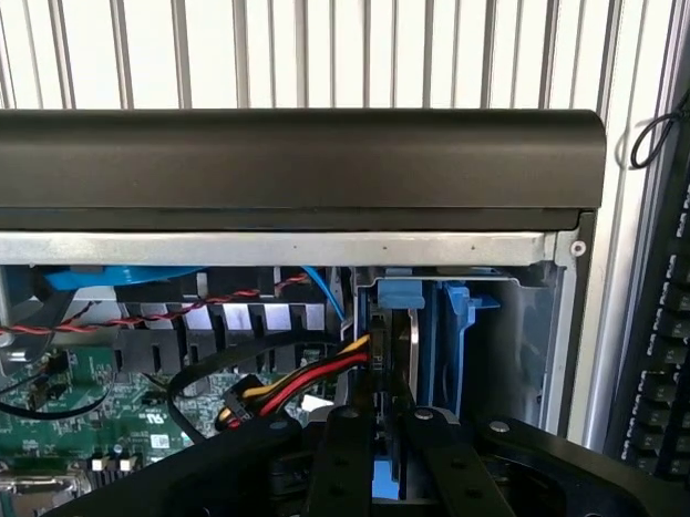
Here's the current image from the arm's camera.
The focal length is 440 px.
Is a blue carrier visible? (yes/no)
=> Yes.
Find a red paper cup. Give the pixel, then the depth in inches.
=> I don't see a red paper cup.
